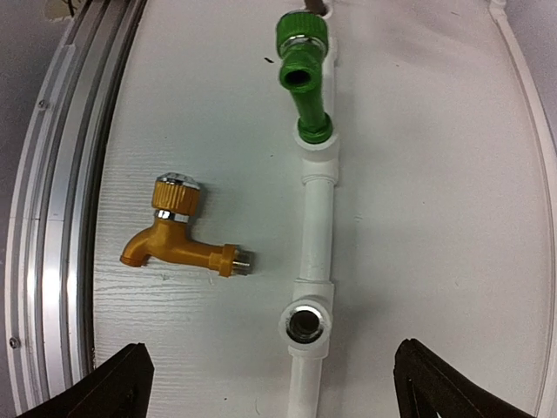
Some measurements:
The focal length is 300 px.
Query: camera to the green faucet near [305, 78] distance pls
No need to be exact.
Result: 15 cm.
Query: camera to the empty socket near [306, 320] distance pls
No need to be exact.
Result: 20 cm.
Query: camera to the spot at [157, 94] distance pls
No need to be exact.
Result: 28 cm.
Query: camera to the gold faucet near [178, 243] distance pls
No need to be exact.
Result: 23 cm.
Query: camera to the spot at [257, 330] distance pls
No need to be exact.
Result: 25 cm.
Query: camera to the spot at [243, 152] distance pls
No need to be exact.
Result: 28 cm.
